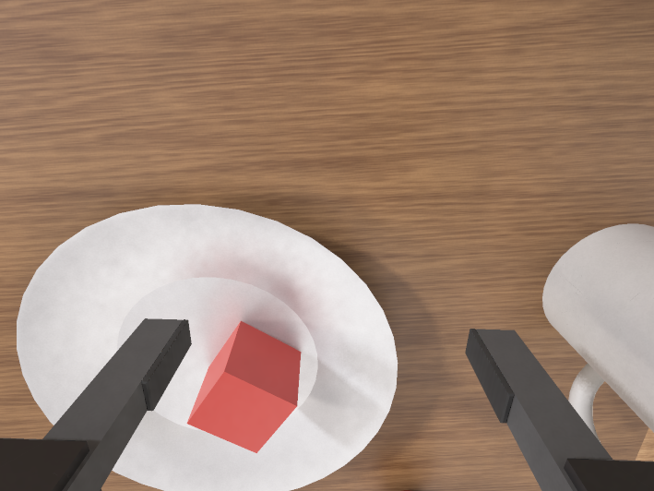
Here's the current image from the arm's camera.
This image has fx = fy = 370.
The distance between the lens and pixel 369,126 is 6.1 inches.
The distance between the lens and the plate near 215,294 is 7.1 inches.
The distance between the lens and the cube near 248,389 is 6.2 inches.
The distance between the lens and pixel 492,472 is 9.6 inches.
The distance between the lens and pixel 99,187 is 6.4 inches.
The distance between the lens and pixel 578,339 is 6.5 inches.
